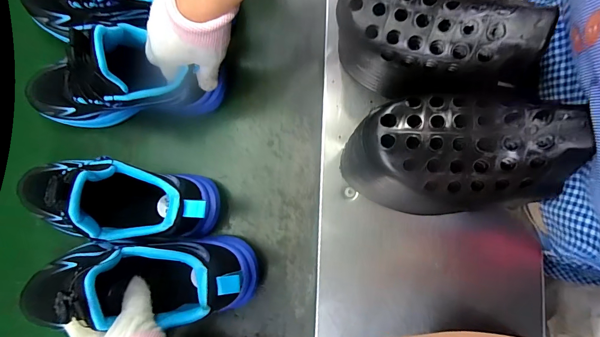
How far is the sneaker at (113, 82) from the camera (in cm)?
36.6
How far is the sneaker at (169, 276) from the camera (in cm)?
32.9
